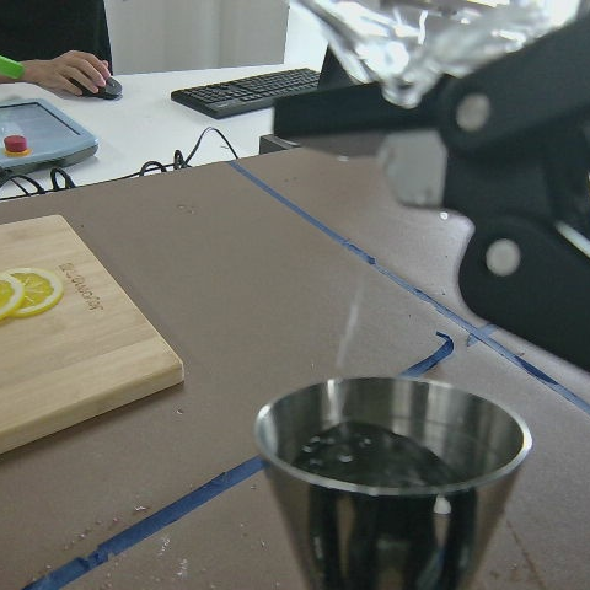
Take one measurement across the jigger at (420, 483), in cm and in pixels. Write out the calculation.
Real span: about 5.2 cm
Endpoints: (269, 483), (514, 483)
Apparent span = 514 - 269 = 245 px
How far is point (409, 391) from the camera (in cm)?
16.4
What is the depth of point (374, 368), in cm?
44.3
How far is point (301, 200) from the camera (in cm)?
66.3
